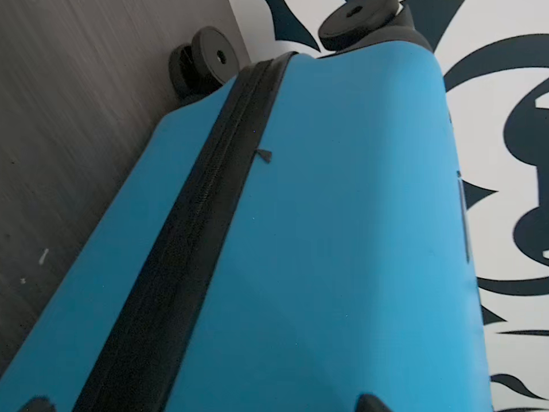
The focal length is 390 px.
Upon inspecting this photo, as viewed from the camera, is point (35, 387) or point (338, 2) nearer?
point (35, 387)

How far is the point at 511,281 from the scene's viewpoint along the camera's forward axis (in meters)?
0.683

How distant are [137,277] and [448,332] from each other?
0.374 ft

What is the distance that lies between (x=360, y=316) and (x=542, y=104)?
1.673ft

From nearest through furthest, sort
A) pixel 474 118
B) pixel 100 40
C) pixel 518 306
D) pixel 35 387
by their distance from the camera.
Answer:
pixel 35 387, pixel 100 40, pixel 474 118, pixel 518 306

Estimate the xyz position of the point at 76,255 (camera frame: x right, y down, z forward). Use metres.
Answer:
(-0.130, 0.030, 0.233)

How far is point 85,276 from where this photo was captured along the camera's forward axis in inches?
7.62

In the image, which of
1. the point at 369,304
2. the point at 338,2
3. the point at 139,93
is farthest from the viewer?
the point at 338,2

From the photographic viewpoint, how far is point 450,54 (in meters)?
0.511

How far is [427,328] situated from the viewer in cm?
12.7

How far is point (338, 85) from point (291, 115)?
0.029m

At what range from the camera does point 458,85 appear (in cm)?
53.0

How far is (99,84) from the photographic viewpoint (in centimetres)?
26.7

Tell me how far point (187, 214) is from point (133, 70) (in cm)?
18.7

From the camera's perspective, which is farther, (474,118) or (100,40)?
(474,118)

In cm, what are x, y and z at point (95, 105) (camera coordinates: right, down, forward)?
(-13.1, -6.9, 26.1)

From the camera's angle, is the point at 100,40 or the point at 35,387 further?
the point at 100,40

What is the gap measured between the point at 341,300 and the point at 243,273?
0.122ft

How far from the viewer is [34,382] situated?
0.152 metres

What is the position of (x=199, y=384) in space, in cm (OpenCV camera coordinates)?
(-2.4, 5.3, 12.0)

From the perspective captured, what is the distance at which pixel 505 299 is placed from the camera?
70.7cm

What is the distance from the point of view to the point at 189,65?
0.349m

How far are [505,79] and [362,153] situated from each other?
1.404 feet
